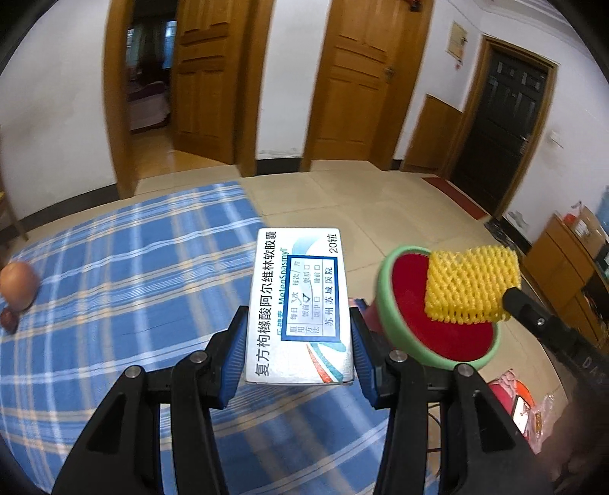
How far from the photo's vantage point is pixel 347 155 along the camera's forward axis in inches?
81.12

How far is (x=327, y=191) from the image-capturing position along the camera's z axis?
5.161 ft

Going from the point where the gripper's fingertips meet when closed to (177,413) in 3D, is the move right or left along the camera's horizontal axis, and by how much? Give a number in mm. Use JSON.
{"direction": "left", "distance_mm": 35}

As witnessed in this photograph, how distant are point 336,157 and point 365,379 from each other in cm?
216.2

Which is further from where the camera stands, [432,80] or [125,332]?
[432,80]

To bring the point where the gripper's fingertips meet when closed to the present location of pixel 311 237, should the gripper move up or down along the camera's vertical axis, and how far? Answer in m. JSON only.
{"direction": "up", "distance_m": 0.043}

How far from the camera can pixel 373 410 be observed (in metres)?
0.170

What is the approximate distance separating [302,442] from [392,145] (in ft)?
7.443

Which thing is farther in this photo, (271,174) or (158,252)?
(271,174)

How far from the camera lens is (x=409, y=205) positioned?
166.3cm

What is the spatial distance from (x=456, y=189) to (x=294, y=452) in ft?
9.537

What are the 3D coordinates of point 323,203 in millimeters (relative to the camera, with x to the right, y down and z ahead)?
(135, -305, 1448)

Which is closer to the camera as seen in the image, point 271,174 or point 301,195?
point 301,195

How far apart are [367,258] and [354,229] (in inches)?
8.80

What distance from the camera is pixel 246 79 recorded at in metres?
1.108

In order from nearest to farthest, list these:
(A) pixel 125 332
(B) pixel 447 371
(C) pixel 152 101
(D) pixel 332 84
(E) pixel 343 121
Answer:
(B) pixel 447 371
(A) pixel 125 332
(D) pixel 332 84
(E) pixel 343 121
(C) pixel 152 101

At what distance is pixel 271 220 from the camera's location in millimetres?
1246

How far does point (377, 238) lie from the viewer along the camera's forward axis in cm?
128.1

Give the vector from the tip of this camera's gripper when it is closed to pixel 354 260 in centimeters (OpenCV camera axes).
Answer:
(25.8, 0.7, 99.0)

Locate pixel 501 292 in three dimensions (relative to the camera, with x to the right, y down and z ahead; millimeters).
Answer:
(144, 29, 121)

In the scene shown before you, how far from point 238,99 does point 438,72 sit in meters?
1.853

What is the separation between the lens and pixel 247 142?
1.385 metres

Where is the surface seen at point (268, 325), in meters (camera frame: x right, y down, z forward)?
(-0.015, 0.034, 0.104)

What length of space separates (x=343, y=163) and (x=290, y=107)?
829 millimetres

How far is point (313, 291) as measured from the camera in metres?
0.114

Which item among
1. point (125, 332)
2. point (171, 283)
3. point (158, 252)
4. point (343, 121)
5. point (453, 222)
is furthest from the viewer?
point (343, 121)

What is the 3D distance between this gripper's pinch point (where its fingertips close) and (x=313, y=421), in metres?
0.112
